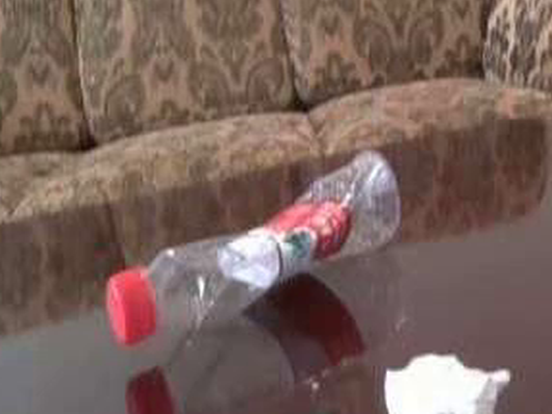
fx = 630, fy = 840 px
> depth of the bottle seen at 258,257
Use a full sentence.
In this image, the depth of the bottle seen at 258,257 is roughly 0.404 m.
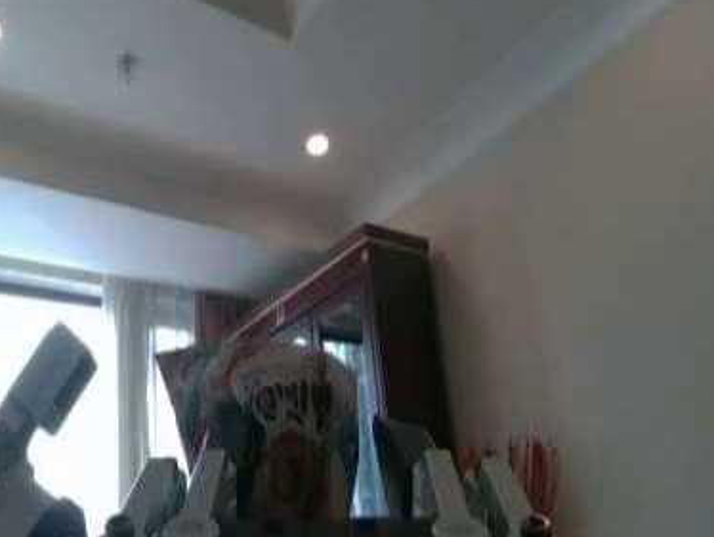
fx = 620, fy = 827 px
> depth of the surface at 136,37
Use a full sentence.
In this image, the depth of the surface at 136,37 is roughly 2.345 m.
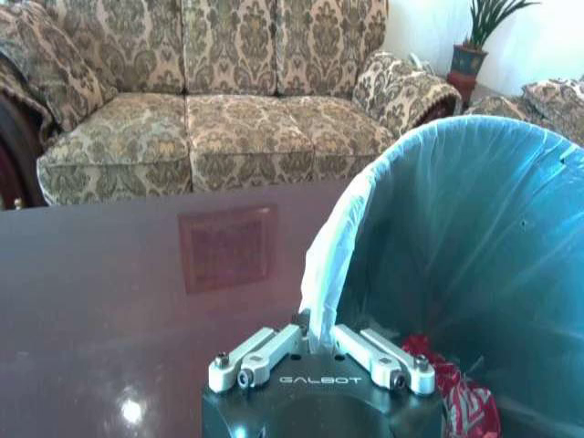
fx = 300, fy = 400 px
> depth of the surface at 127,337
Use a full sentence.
In this image, the depth of the surface at 127,337 is roughly 0.538 m.
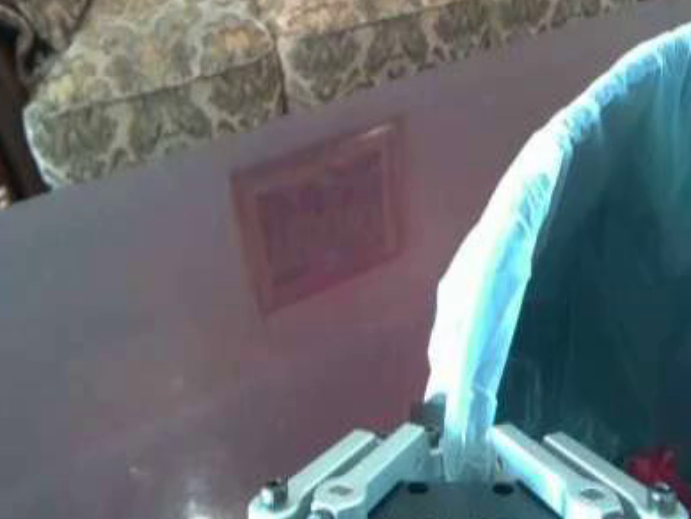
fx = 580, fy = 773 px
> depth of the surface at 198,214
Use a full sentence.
In this image, the depth of the surface at 198,214 is roughly 0.864 m.
